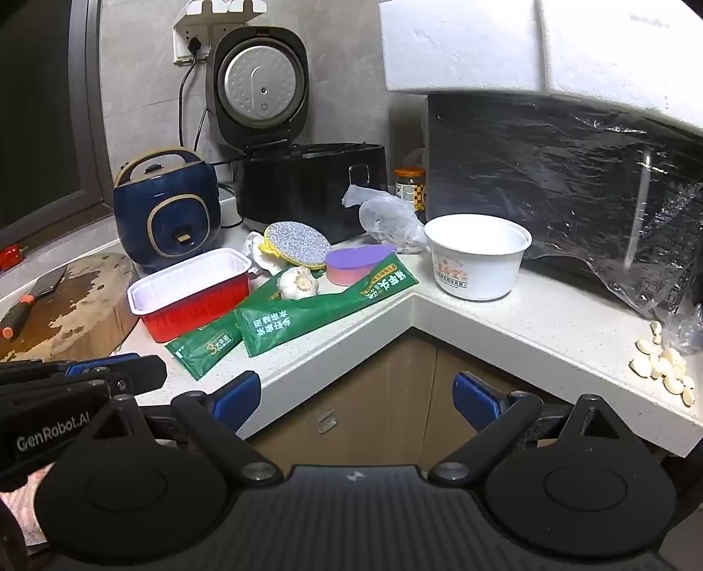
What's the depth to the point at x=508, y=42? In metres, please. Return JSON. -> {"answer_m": 0.294}
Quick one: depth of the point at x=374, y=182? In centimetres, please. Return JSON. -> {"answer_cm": 59.1}
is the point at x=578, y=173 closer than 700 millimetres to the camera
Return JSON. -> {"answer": true}
